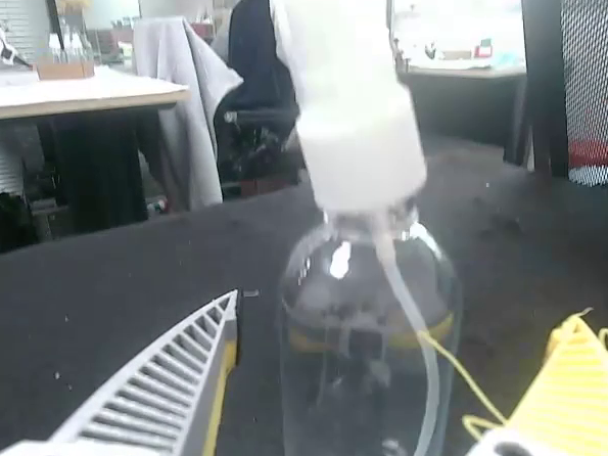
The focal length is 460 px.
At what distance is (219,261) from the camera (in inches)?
12.95

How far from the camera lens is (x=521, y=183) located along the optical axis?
0.47 m

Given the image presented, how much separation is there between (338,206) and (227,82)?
5.565ft

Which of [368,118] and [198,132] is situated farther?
[198,132]

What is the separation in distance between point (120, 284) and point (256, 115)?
1520 millimetres

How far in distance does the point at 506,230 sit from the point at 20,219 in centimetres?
178.5

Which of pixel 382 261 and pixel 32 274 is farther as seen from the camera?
pixel 32 274

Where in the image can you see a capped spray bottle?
[368, 362]

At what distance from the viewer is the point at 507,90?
6.282 feet

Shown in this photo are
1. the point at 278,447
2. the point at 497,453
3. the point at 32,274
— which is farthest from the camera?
the point at 32,274

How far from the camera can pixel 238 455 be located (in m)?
0.18

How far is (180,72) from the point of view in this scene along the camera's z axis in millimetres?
1613

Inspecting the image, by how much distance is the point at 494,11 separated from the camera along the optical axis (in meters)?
2.16

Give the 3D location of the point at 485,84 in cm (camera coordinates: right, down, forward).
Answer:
(75.2, -59.4, 193.9)

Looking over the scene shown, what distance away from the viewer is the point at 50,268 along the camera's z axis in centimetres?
32.3

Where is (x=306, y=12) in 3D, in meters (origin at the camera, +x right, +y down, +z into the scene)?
(0.000, -0.035, 0.075)

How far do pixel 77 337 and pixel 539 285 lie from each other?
0.27 meters

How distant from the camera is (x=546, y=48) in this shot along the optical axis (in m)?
0.41
